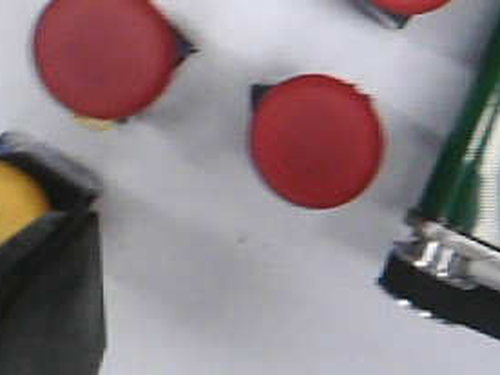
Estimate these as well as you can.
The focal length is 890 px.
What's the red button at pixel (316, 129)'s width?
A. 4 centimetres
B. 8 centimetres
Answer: A. 4 centimetres
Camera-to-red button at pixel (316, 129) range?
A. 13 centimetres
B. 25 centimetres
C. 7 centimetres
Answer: B. 25 centimetres
